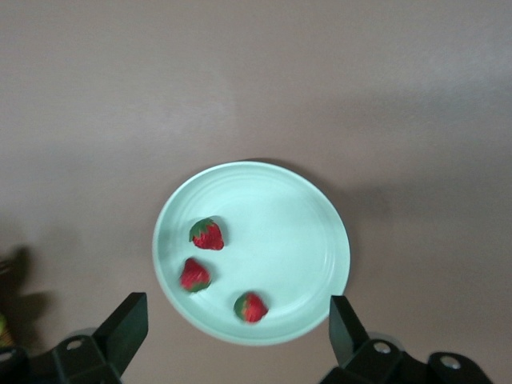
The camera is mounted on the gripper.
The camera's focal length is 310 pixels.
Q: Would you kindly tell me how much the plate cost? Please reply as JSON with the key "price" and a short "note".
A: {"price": null, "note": "The price can't be told from the photo."}
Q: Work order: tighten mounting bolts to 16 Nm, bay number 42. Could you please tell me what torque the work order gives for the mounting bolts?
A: 16 Nm
Q: How wide is the plate near (320, 240), so I know how far to open the claw? Tell me briefly.
A: 19.9 cm wide.
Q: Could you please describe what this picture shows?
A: A robot gripper's dark fingers reach in from the bottom of the view toward a round, pale turquoise plate holding some strawberries on a plain greyish-brown surface.
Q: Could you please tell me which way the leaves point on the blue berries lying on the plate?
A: The berries on the plate are actually red strawberries, not blue ones.
